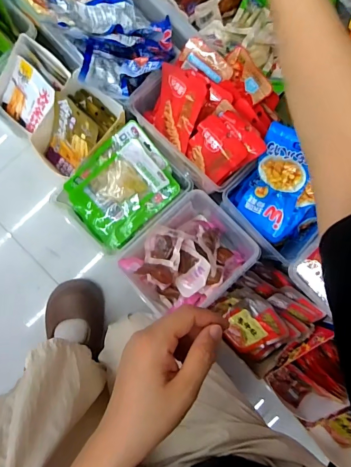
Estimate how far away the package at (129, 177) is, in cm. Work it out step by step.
Edge pixels: (81, 221), (158, 150)
Actual size ~ 18.1 cm
Apparent size = sqrt((158 - 81)**2 + (221 - 150)**2) = 105 px
Focal length ~ 370 px
Depth = focal length * actual size / apparent size = 370 * 18.1 / 105 = 63.8 cm
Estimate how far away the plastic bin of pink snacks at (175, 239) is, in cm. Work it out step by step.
Edge pixels: (146, 302), (232, 219)
Actual size ~ 21.1 cm
Apparent size = sqrt((232 - 146)**2 + (302 - 219)**2) = 120 px
Depth = focal length * actual size / apparent size = 370 * 21.1 / 120 = 65.1 cm
